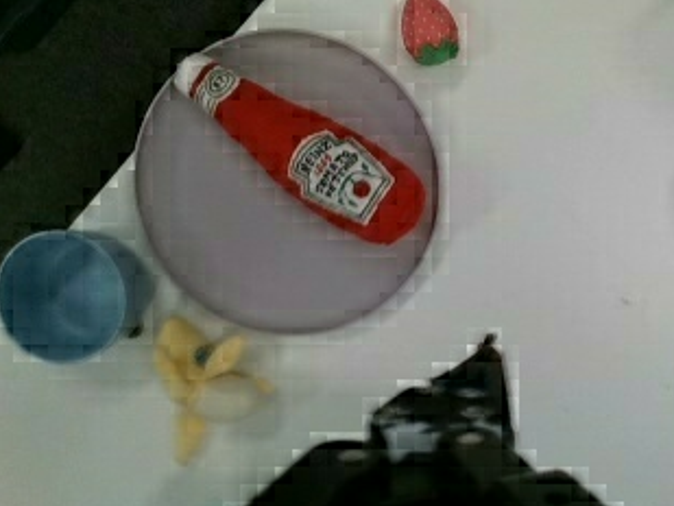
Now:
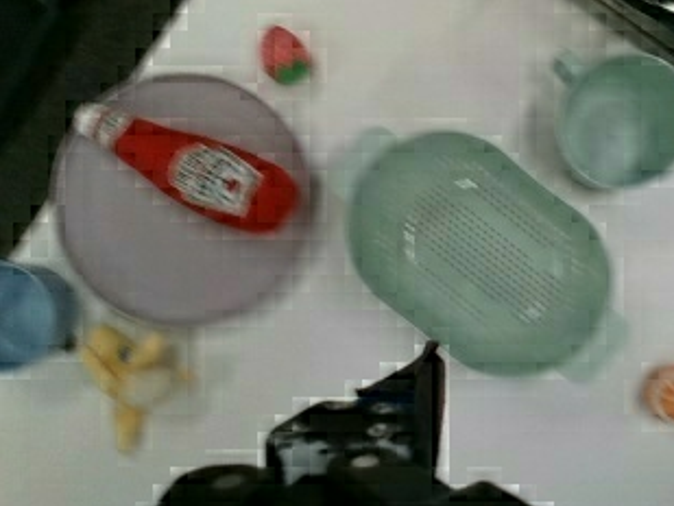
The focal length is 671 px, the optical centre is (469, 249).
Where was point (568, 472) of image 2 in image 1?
hidden
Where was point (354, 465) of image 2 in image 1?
on the gripper
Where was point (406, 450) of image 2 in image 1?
on the gripper
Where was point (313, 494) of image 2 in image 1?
on the gripper
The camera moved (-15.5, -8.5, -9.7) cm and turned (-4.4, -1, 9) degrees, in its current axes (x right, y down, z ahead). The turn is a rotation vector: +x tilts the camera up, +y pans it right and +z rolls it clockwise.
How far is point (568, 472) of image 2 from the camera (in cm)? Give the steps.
In image 1: hidden, so can't triangulate
Depth by eye: about 65.7 cm
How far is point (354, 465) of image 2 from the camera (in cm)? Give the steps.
In image 1: it moves with the camera, so can't triangulate
Depth by eye: about 10.0 cm
